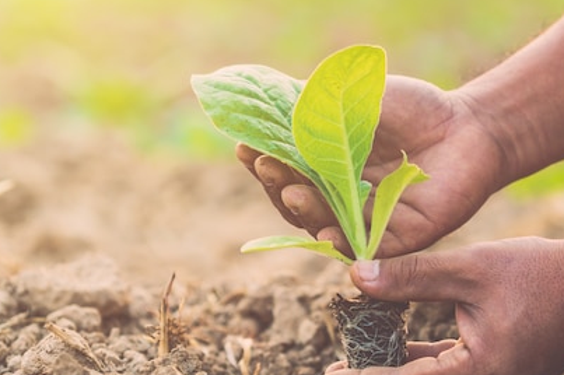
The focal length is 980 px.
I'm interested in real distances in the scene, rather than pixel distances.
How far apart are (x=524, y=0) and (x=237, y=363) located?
30.2 feet

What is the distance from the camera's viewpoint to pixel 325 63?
137cm

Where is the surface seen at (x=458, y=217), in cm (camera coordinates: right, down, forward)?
(30, 5, 168)

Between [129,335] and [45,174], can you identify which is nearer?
[129,335]

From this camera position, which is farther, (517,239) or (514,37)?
(514,37)

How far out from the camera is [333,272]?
216cm

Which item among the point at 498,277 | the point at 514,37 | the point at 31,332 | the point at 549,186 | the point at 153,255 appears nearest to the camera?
the point at 498,277

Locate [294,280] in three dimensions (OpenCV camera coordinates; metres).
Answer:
(0.03, 0.19, 2.03)

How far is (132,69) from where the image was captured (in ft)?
22.7

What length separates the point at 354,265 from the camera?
146 cm

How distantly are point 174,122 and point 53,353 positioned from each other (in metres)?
3.43

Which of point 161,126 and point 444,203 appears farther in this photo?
point 161,126

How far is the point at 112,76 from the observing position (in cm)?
530

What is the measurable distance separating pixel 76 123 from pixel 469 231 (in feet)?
7.22

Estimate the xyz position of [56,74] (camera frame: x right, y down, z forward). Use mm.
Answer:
(-1318, -659, 5736)

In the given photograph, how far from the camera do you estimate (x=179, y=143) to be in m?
4.59

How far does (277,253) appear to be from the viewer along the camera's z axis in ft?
10.9

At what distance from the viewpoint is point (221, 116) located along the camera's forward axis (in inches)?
58.0

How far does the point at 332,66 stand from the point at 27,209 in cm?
249

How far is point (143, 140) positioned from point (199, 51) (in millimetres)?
2751

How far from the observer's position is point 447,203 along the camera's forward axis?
1.65 m

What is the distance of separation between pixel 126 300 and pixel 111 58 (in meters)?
5.57

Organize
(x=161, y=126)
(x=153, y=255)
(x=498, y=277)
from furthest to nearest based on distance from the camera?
(x=161, y=126) → (x=153, y=255) → (x=498, y=277)
